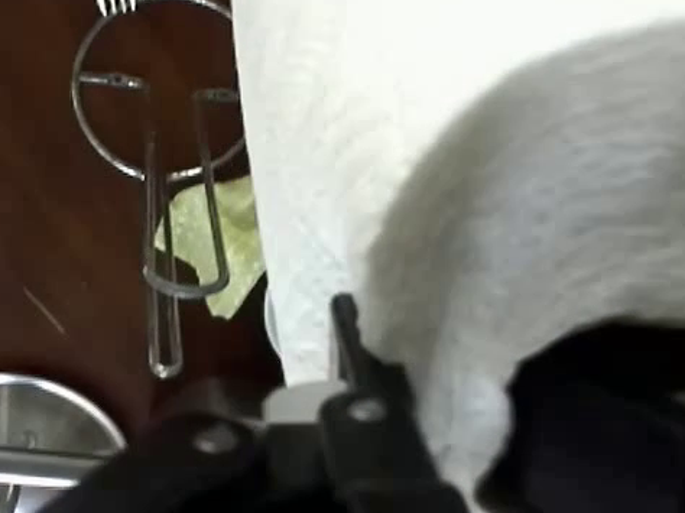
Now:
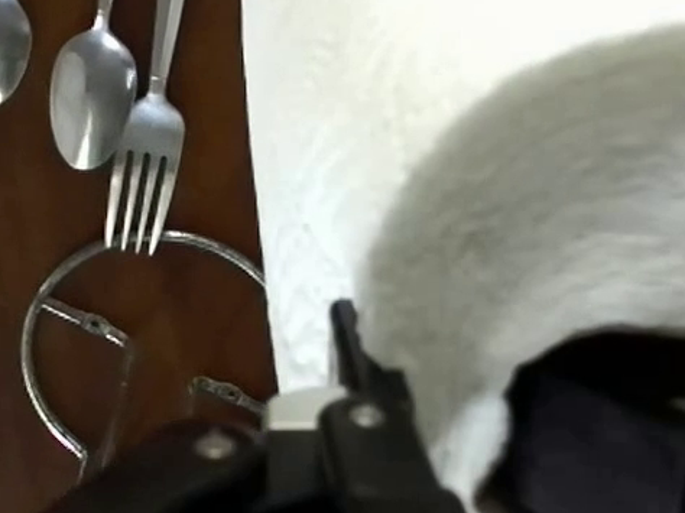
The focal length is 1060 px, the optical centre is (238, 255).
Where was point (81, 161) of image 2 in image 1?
out of view
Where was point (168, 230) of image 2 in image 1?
out of view
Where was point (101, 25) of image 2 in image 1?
out of view
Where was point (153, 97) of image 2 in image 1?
out of view
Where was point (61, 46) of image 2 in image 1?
out of view
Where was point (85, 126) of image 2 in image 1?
out of view
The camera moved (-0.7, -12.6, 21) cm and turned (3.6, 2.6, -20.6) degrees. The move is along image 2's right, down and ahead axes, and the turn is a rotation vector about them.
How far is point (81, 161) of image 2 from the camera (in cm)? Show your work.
Match in image 1: out of view, so can't triangulate
Depth by eye ≈ 42.2 cm
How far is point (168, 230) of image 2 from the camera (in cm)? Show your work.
Match in image 1: out of view, so can't triangulate
Depth by eye ≈ 45.1 cm
